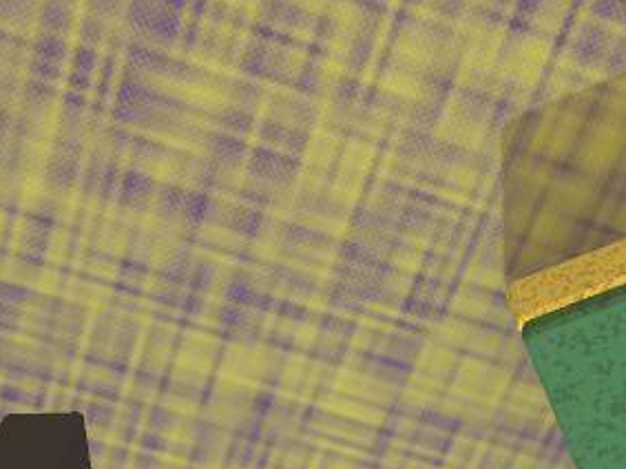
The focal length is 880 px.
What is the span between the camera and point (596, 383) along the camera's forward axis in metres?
0.18

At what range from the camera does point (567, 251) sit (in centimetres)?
19.5

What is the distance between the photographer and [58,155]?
191 millimetres

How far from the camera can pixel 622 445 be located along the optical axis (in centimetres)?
18.4

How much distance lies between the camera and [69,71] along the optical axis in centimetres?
18.4

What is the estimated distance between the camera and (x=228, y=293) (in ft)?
0.66

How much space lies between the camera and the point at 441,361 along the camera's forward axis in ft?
0.68

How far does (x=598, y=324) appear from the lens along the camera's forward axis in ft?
0.57

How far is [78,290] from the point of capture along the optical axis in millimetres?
203
